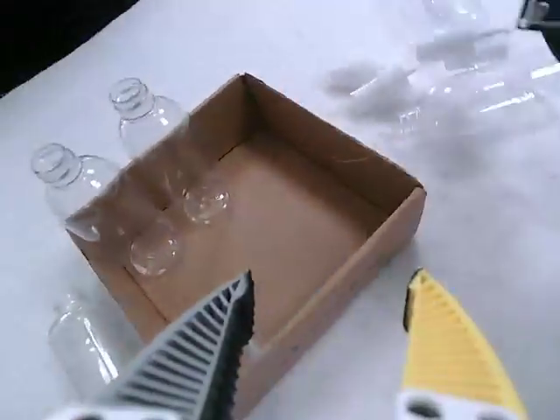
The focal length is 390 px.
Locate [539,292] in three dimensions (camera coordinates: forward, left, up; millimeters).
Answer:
(216, -142, -44)

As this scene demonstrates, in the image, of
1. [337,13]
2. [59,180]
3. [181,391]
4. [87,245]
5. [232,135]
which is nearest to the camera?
[181,391]

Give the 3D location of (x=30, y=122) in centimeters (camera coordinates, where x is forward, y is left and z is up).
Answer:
(36.2, 22.8, 8.1)

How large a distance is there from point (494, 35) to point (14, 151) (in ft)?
1.349

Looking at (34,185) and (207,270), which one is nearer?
(207,270)

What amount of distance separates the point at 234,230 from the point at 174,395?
18.5 centimetres

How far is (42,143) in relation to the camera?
0.344 metres

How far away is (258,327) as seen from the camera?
23.2cm

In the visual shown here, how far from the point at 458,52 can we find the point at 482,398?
29.8cm

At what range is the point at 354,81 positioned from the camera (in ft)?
1.021

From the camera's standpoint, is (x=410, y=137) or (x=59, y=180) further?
(x=410, y=137)

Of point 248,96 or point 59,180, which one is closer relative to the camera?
point 59,180

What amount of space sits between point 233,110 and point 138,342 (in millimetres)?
165

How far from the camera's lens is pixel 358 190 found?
0.260 m

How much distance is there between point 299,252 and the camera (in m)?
0.250

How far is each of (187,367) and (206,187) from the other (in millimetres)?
204

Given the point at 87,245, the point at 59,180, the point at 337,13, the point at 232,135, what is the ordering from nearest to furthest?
the point at 59,180 → the point at 87,245 → the point at 232,135 → the point at 337,13

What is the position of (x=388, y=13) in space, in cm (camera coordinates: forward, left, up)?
(34.4, -9.5, 17.2)

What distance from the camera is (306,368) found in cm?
21.9

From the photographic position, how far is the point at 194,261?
0.259 metres

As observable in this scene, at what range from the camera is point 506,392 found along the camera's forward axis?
78 millimetres

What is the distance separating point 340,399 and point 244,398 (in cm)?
5.1

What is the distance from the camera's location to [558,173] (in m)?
0.247
